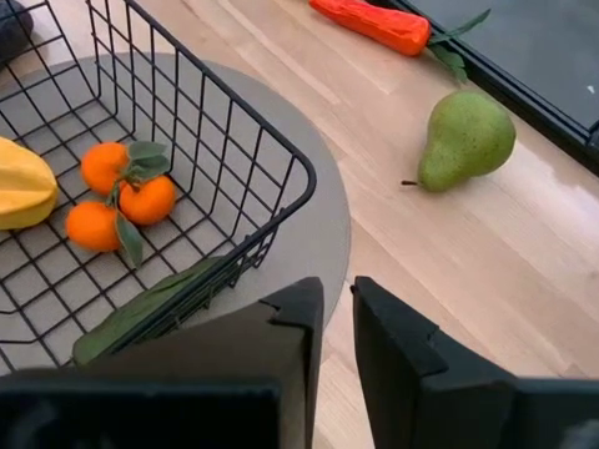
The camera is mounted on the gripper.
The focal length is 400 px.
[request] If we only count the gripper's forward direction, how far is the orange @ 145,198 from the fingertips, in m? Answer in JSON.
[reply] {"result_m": 0.213}
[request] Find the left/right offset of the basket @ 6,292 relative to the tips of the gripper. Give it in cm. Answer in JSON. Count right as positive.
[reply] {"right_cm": -23.6}
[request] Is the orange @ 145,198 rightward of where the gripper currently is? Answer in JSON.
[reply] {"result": false}
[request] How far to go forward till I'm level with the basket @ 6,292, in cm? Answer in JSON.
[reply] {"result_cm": 17.3}
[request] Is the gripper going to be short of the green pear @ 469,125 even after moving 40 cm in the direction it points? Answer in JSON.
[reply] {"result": false}
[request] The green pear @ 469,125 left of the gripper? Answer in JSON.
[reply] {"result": false}
